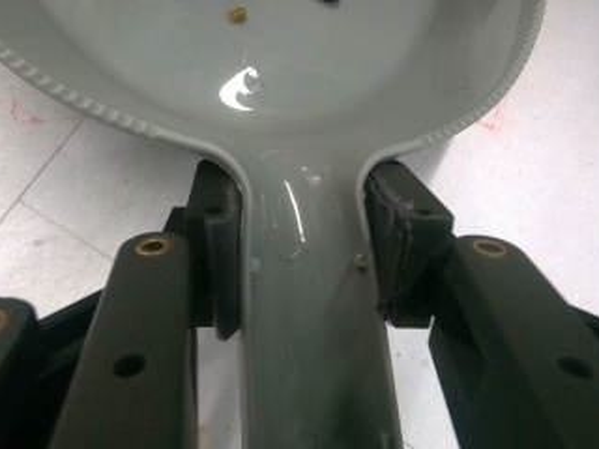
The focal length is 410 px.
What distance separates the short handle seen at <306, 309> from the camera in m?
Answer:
0.089
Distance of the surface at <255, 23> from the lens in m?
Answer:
0.126
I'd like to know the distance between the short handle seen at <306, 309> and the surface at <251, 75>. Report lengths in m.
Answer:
0.074
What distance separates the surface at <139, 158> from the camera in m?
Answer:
0.118
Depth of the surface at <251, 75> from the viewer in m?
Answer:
0.122
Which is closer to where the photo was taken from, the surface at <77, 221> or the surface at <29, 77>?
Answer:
surface at <29, 77>
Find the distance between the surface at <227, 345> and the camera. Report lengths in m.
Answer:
0.120
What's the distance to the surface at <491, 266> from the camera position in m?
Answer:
0.075
